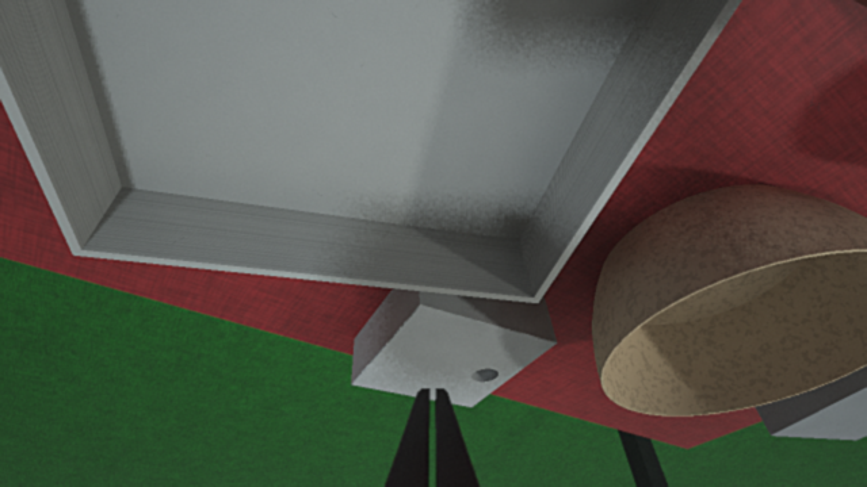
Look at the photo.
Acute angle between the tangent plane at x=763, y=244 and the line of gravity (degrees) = 6°
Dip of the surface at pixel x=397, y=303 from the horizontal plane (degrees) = 90°
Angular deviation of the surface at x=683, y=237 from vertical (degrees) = 16°
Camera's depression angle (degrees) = 44°
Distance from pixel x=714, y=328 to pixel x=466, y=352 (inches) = 7 inches
